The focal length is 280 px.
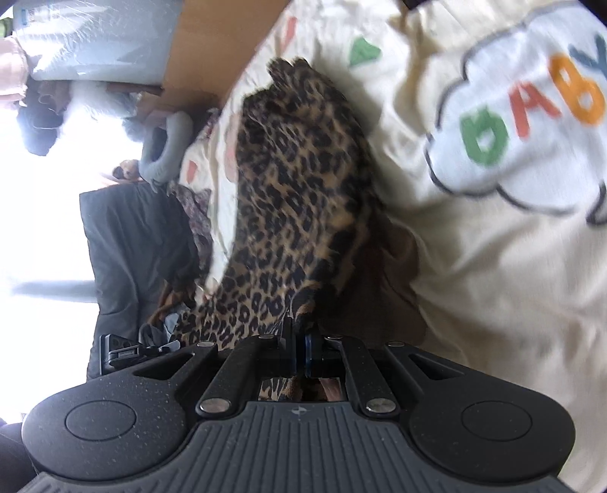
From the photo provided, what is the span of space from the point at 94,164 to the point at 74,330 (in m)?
0.705

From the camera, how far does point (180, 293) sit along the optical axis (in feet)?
2.753

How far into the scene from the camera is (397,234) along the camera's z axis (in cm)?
19.1

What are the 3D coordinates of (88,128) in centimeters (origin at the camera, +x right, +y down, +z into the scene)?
(-81.4, -50.6, 75.6)

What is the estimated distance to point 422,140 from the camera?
16.6 cm

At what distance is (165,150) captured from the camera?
81.3 centimetres

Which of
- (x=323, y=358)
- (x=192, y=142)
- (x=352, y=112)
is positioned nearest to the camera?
(x=323, y=358)

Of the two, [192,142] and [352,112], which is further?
[192,142]

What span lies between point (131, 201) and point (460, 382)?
1.140 metres

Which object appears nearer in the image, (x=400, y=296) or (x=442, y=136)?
(x=442, y=136)

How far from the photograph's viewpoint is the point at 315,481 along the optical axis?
3.8 centimetres

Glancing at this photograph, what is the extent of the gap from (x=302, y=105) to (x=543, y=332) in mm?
299

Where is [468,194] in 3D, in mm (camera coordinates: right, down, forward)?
(98, -40, 146)

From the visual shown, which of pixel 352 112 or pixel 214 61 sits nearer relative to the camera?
pixel 352 112

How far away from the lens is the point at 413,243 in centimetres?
18.2

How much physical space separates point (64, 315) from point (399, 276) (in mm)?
1310

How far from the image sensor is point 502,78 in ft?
0.367

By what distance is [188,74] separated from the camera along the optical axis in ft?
2.207

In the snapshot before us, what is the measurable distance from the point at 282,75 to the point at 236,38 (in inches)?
16.38

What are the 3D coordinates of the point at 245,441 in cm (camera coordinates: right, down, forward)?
(-1.2, 3.6, 4.8)

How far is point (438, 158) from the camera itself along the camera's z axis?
151mm

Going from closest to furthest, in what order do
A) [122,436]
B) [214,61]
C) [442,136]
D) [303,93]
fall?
[122,436], [442,136], [303,93], [214,61]
